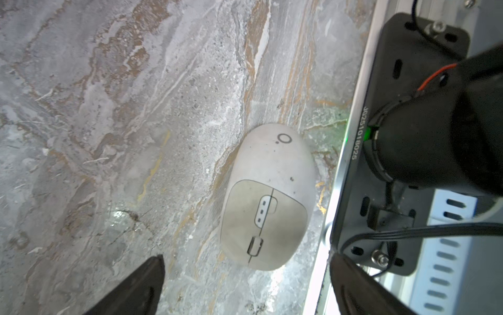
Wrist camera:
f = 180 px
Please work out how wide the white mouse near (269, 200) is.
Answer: Approximately 6.0 centimeters.
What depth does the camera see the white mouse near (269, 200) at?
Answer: About 11.3 centimeters.
